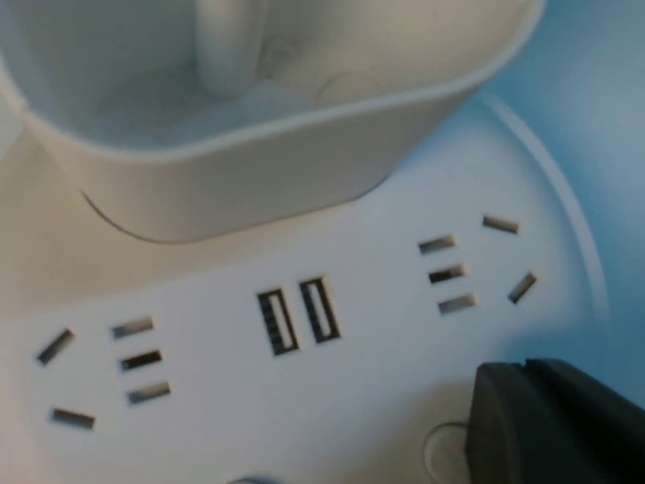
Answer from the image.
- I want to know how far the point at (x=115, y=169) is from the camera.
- 0.077 m
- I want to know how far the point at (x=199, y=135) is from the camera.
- 0.129 m
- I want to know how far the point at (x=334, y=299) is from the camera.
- 0.127 m
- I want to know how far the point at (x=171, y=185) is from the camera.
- 0.085 m
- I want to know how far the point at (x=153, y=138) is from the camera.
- 0.127 m
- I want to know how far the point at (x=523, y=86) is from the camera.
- 0.169 m
